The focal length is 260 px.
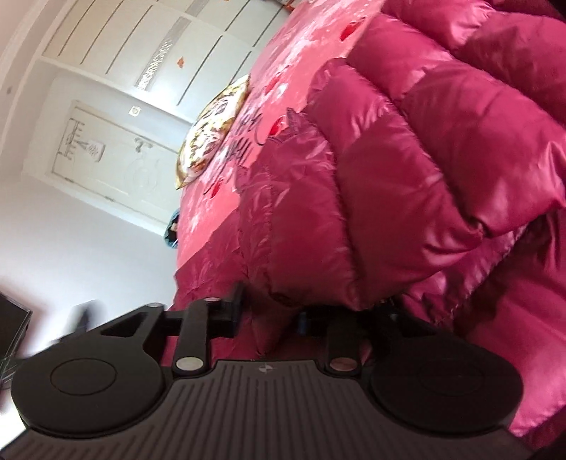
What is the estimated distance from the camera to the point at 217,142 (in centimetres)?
64.5

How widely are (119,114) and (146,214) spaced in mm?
1180

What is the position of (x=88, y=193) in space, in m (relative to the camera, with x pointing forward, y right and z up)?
(2.424, -2.138, 0.412)

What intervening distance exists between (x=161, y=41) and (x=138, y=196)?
1677 mm

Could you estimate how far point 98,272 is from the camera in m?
2.081

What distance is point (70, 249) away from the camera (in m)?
2.026

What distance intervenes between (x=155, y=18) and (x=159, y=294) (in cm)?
256.6

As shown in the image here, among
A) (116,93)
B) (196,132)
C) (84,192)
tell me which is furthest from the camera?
(84,192)

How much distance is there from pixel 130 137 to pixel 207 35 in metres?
1.324

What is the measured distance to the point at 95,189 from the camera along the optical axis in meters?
2.443

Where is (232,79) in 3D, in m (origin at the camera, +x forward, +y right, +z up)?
(2.015, -0.382, 1.304)

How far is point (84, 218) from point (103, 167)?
1.966ft

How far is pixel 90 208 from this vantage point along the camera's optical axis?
8.188 feet

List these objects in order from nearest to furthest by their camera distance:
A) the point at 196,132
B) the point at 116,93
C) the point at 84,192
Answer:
the point at 196,132, the point at 116,93, the point at 84,192

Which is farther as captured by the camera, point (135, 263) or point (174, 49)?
point (135, 263)

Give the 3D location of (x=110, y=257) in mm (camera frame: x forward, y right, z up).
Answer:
(2287, -1681, -282)

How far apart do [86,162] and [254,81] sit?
2.581 m

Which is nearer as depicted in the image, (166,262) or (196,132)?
(196,132)

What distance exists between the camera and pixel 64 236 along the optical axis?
206.4 cm

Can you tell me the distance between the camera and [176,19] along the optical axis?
5.303 ft

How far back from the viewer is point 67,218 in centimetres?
221.0

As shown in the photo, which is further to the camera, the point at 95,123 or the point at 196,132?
the point at 95,123

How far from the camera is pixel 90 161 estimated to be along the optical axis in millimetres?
2298
